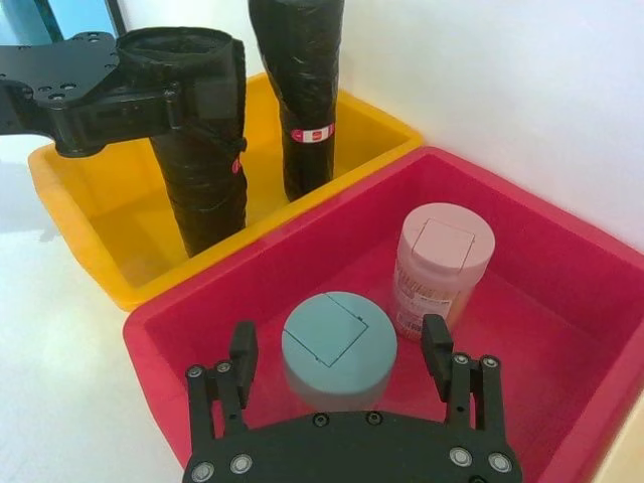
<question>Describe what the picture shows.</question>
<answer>A black gripper reaches toward a container with a blue-grey lid in a red bin that also holds a pink-capped bottle, while a yellow bin behind it has two dark, wrapped cylindrical objects.</answer>
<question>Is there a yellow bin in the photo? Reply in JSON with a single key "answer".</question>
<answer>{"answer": "yes"}</answer>
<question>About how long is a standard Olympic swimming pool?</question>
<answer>50 metres</answer>
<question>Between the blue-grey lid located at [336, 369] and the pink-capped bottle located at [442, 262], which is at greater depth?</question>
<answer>pink-capped bottle</answer>
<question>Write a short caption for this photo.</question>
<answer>Gripper over bottles in a red bin</answer>
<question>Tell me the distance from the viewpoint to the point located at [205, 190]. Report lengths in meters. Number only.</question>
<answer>0.226</answer>
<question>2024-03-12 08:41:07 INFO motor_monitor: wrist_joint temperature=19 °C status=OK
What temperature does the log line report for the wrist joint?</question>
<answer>The log reports a wrist joint temperature of 19 °C.</answer>
